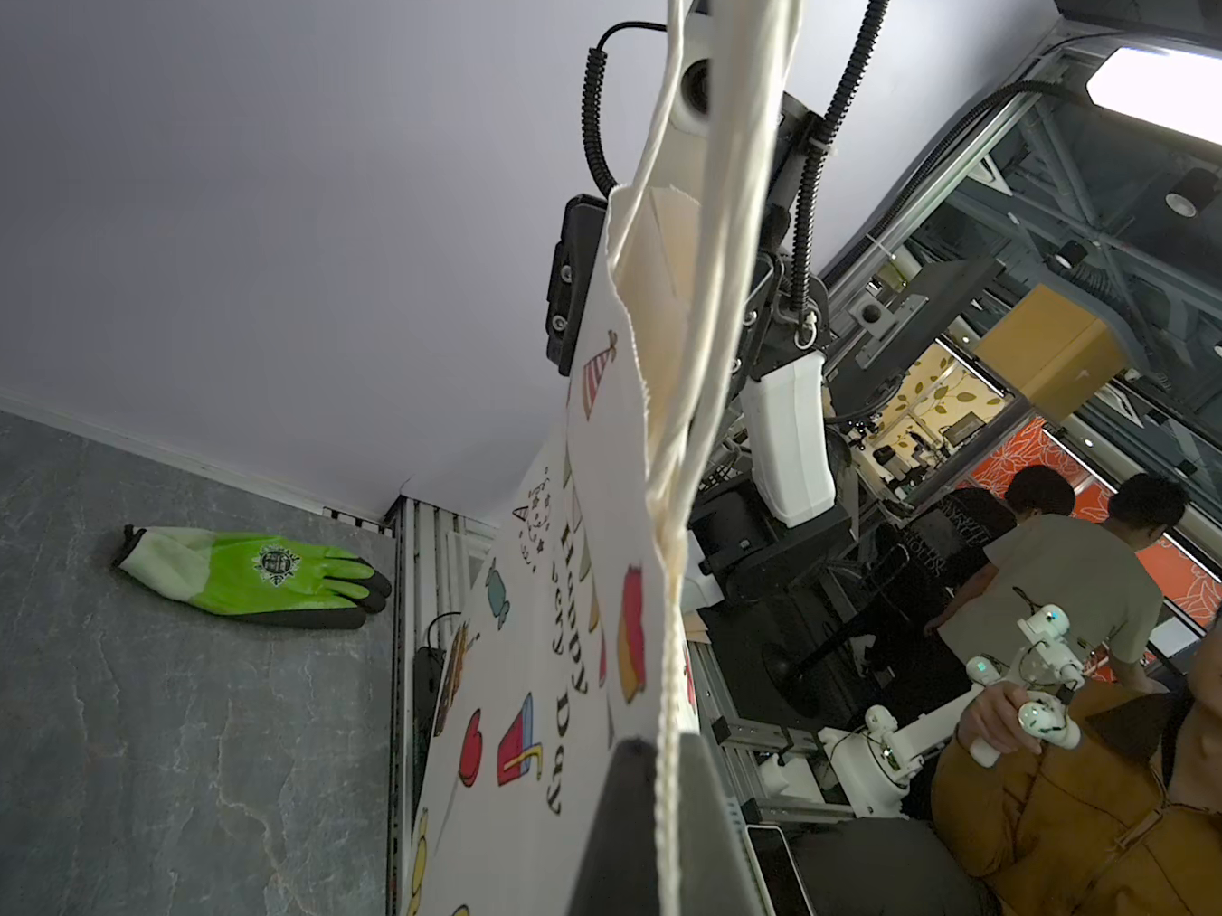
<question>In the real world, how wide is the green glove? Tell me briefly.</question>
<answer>About 3.2 in across.</answer>
